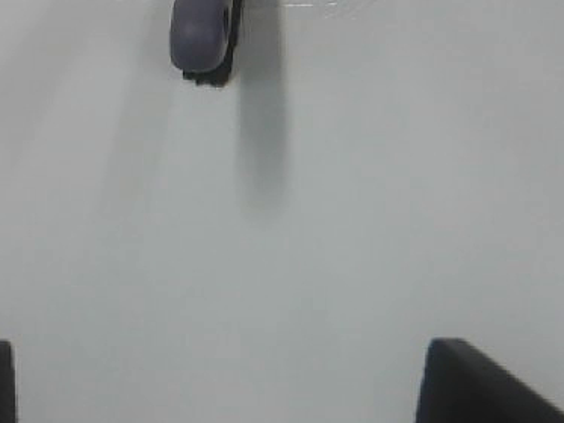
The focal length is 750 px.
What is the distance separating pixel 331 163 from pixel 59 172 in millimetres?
170

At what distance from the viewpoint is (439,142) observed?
505mm

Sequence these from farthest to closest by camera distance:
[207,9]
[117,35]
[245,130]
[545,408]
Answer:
[117,35], [245,130], [207,9], [545,408]

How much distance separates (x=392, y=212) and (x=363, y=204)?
17 mm

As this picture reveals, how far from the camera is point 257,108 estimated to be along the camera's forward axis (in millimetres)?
510

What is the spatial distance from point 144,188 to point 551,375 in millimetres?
246

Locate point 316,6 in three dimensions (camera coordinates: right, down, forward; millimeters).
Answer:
(27, -159, 589)

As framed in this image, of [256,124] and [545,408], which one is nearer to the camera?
[545,408]

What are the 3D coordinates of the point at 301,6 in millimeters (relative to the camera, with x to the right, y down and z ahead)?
(15, -159, 587)

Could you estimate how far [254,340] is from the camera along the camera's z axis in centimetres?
39.8

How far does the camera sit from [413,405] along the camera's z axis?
384mm

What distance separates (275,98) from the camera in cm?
51.7

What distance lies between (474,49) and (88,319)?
0.347m

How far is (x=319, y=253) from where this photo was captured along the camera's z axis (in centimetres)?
43.8

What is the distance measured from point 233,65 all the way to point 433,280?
0.211 m

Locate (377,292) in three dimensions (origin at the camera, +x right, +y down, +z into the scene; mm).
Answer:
(52, 45, 425)

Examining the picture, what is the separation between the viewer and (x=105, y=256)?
1.381 ft

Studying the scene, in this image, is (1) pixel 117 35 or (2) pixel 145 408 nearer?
(2) pixel 145 408

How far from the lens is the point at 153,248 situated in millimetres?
428

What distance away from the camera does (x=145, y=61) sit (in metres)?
0.530

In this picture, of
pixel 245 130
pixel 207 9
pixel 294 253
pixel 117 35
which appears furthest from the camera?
pixel 117 35

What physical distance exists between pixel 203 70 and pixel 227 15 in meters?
0.032

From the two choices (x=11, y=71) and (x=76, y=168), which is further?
(x=11, y=71)
